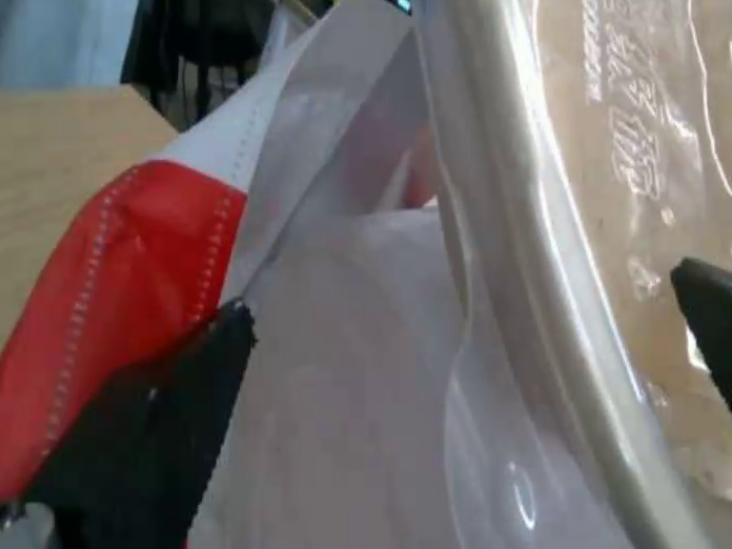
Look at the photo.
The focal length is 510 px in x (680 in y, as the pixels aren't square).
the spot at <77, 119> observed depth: 55.4 centimetres
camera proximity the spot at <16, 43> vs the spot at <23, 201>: the spot at <23, 201>
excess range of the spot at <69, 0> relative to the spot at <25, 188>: 28.8 centimetres
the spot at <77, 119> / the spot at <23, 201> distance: 12.9 centimetres
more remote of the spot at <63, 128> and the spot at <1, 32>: the spot at <1, 32>
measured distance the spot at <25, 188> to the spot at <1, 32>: 40.7 centimetres
